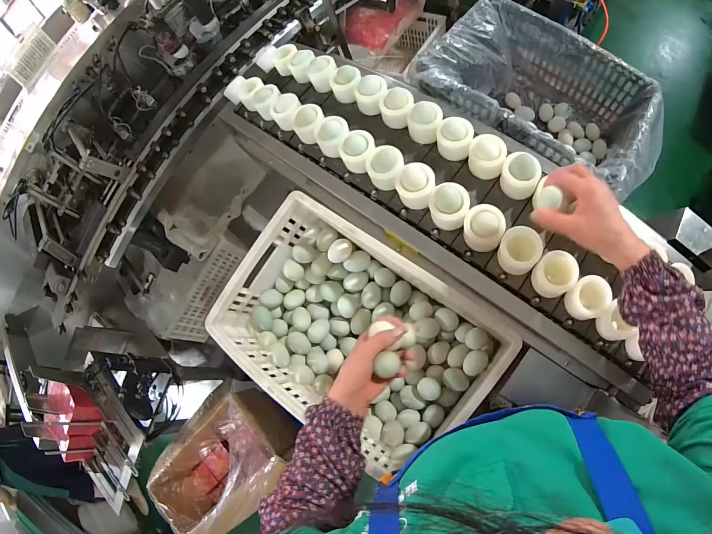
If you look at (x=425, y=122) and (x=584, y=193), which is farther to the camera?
(x=425, y=122)

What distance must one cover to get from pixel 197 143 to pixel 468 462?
1.255m

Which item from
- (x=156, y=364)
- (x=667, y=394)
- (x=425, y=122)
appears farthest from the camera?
(x=156, y=364)

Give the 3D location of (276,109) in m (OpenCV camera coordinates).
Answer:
(-0.166, -0.301, 0.638)

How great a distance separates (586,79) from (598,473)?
81.4 cm

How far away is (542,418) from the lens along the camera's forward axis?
292 mm

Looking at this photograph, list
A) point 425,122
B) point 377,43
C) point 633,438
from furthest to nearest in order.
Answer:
point 377,43 → point 425,122 → point 633,438

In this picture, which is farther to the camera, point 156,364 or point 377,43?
point 377,43

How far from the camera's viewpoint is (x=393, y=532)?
0.789 ft

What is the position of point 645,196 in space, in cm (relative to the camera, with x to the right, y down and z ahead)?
(157.9, -40.8, 148.8)

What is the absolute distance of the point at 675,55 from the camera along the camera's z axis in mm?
1436

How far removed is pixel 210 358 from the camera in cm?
148.4

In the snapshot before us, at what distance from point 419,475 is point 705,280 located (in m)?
0.620

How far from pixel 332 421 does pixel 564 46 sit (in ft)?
2.719

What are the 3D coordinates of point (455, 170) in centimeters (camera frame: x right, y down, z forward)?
(16.3, -16.3, 57.3)

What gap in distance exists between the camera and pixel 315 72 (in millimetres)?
637

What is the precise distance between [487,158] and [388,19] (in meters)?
1.152

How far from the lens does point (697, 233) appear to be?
0.436 m

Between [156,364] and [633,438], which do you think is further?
[156,364]

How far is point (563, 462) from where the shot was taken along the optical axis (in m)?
0.231

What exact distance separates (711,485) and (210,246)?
1.193m

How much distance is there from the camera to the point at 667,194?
1387mm

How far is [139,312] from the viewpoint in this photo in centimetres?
116.0
